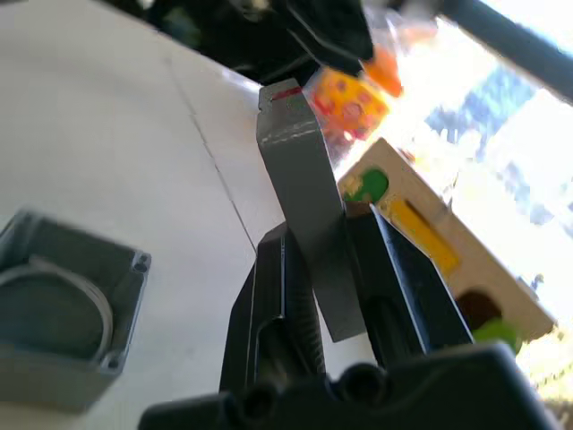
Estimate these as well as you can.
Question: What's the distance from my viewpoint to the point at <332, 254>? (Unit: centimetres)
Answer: Somewhere near 8.4 cm.

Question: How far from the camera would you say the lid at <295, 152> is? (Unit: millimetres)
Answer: The camera is 75 mm from the lid at <295, 152>.

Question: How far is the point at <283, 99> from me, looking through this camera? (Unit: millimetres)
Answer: About 95 mm.

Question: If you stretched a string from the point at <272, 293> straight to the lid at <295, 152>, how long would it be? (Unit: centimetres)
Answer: My estimate is 2.9 cm.

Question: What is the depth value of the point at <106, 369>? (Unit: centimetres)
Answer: About 16.1 cm.

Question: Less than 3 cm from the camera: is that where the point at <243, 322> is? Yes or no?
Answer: No

